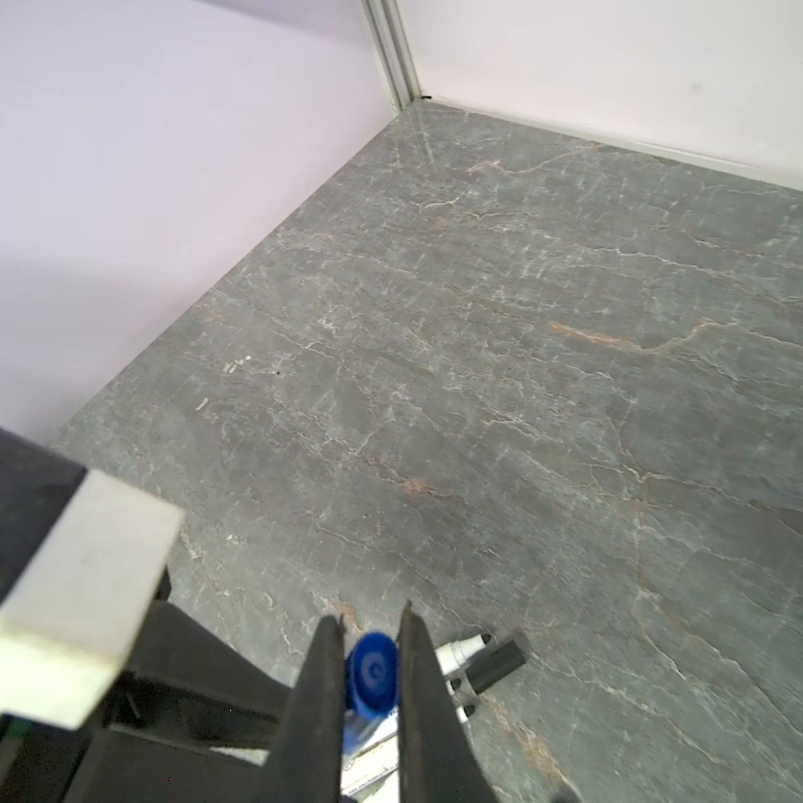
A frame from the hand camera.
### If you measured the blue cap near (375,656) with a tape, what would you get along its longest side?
14 millimetres

